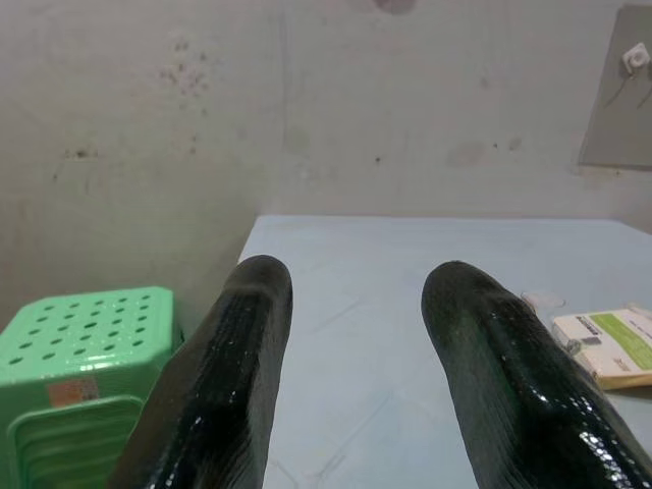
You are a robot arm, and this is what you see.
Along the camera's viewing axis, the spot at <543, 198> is 89 cm out.
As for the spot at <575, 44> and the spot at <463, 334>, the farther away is the spot at <575, 44>.
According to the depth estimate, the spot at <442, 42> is 82 cm from the camera.
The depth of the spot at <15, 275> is 86 cm.
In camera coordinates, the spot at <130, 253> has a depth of 87 cm.
